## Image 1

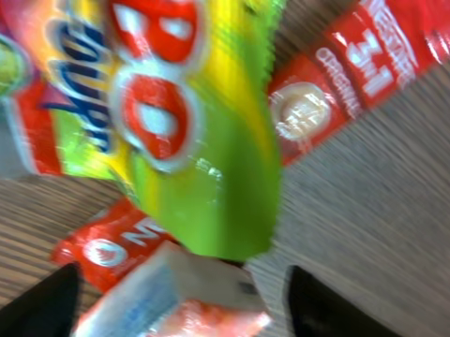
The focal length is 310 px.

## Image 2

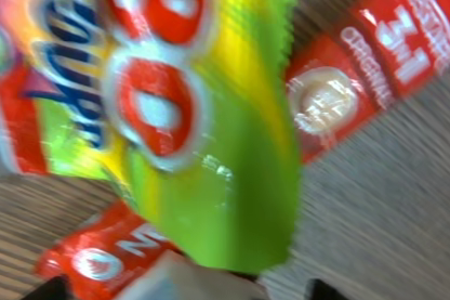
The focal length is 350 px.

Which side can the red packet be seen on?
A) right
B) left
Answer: A
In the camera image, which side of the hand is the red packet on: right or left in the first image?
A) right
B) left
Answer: A
